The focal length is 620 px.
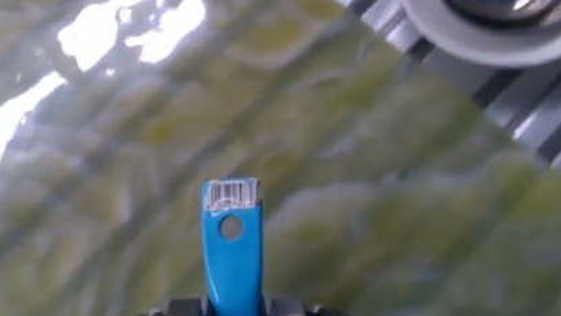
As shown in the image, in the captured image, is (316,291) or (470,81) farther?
(470,81)

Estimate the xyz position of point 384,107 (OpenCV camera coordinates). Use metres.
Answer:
(0.052, -0.025, 0.314)

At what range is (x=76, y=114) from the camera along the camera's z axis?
31.8cm

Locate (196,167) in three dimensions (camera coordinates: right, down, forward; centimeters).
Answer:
(-4.2, 0.4, 30.9)

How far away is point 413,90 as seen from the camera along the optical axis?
316 millimetres

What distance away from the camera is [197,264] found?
11.69 inches

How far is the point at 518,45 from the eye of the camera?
0.305 meters

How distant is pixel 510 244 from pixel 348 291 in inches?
3.05

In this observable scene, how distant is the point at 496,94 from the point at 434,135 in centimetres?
3.8

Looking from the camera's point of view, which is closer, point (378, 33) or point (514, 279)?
point (514, 279)

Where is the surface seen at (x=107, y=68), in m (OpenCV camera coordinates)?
(-0.091, -0.047, 0.324)

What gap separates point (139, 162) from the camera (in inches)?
12.22

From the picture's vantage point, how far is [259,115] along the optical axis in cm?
31.5

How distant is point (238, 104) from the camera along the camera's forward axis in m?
0.317

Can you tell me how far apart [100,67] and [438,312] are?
206mm

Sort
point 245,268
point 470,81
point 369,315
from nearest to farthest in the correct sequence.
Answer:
point 245,268
point 369,315
point 470,81

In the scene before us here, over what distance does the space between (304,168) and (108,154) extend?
3.88 inches

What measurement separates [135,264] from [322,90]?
12.5 centimetres

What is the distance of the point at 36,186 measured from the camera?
30.9cm

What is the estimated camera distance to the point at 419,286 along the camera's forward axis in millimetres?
292

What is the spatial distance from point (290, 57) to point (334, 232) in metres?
0.092

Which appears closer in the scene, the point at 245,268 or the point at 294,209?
the point at 245,268

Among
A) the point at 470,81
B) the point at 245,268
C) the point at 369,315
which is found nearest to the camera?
the point at 245,268
